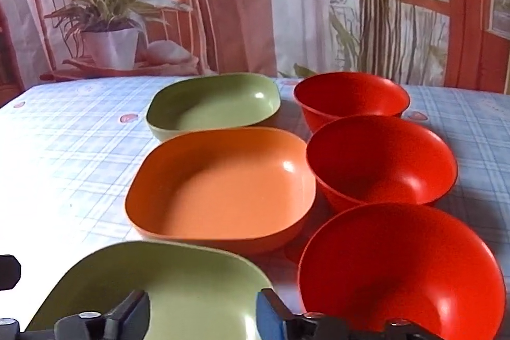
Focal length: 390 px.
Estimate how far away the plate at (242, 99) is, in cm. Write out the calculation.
Physical size: about 15.2 cm
Opposite edges: (146, 114), (278, 92)
Size in pixels = sqrt((278 - 146)^2 + (114 - 92)^2) = 134 px
Depth = focal length * physical size / size in pixels = 390 * 15.2 / 134 = 44.2 cm
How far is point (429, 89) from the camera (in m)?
0.455
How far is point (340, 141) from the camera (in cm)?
30.6
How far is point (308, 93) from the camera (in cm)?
38.9
